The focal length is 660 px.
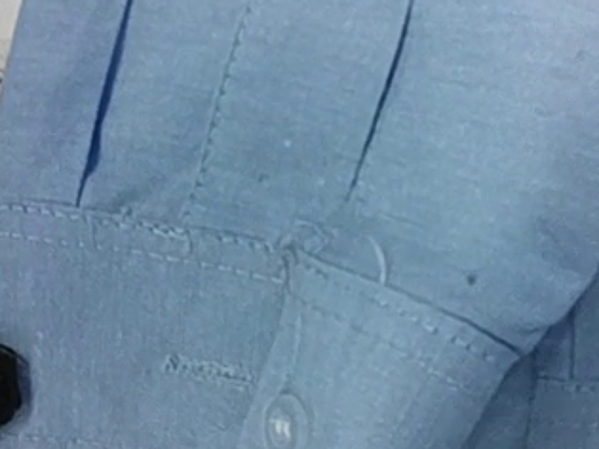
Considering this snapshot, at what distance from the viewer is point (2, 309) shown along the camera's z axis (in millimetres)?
113

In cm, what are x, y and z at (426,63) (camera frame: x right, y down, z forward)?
(2.1, -2.7, 10.5)

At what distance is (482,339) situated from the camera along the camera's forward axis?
95mm

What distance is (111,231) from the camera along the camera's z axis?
11.6 centimetres

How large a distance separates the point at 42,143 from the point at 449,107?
2.84 inches

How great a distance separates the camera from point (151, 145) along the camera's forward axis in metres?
0.116

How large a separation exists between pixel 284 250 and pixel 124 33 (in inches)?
1.98

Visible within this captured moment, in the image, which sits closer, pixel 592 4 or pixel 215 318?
pixel 592 4

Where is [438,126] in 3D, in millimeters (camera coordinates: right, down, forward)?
(22, -16, 103)

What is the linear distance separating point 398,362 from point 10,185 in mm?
75

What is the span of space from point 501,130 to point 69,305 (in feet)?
0.267

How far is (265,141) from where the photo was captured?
0.114 meters

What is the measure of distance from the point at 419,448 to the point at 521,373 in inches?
1.51

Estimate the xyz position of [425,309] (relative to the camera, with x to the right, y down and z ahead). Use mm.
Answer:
(19, 13, 98)

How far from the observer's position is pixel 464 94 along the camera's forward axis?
0.102m

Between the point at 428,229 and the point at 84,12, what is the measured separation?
2.96 inches

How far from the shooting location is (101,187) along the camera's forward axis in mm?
116

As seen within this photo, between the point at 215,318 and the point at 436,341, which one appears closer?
the point at 436,341

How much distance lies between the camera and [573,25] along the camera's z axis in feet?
0.315

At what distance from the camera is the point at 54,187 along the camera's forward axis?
114mm
